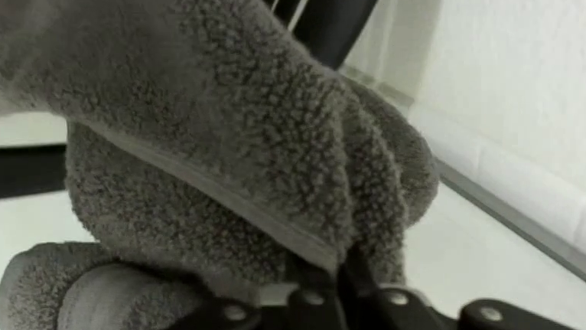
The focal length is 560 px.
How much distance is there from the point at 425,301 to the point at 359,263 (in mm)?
23

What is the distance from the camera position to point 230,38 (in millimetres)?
140

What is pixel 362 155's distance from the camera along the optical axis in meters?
0.149

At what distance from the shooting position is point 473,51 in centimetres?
63.8

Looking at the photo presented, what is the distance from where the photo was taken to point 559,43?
549 mm

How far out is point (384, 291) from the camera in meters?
0.133

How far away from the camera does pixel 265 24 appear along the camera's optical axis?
141mm

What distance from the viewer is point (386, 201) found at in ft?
0.495

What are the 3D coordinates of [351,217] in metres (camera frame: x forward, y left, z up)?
(0.145, -0.015, -0.013)

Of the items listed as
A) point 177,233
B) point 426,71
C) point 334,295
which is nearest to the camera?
point 334,295

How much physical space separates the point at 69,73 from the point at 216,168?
0.160 feet

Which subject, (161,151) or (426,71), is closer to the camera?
(161,151)

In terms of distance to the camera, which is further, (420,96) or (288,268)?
(420,96)

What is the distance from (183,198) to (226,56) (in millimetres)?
44

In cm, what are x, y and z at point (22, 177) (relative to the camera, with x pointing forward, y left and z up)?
(53.6, 27.0, -1.1)

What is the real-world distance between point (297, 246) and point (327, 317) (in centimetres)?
2.7

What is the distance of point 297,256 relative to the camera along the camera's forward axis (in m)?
0.152

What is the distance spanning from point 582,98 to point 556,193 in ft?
0.309

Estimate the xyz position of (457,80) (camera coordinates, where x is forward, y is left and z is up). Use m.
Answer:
(0.666, -0.182, 0.094)

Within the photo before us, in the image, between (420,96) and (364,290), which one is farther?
(420,96)

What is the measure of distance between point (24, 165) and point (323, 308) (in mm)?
494

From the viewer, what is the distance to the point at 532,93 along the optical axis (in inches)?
23.00

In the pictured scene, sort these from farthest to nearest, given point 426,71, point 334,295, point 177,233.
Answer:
point 426,71 → point 177,233 → point 334,295
